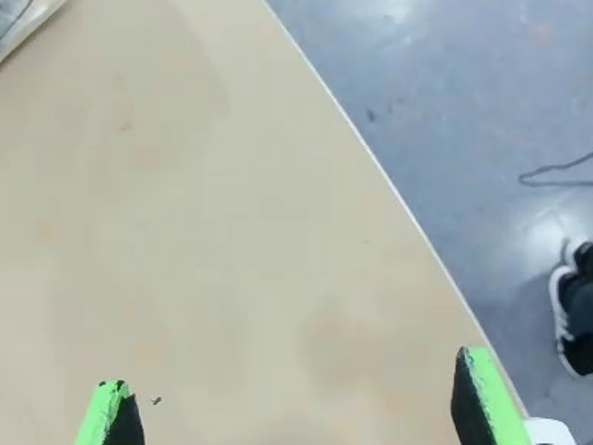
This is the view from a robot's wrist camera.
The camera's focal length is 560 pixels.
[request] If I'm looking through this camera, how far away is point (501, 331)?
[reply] Approx. 1.343 m.
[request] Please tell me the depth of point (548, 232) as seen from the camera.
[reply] Approx. 1.378 m.
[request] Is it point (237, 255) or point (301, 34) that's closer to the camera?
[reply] Point (237, 255).
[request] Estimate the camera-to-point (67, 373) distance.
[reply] Approx. 0.497 m.
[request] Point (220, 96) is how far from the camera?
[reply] Approx. 0.542 m.
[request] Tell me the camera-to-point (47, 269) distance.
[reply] Approx. 0.523 m.
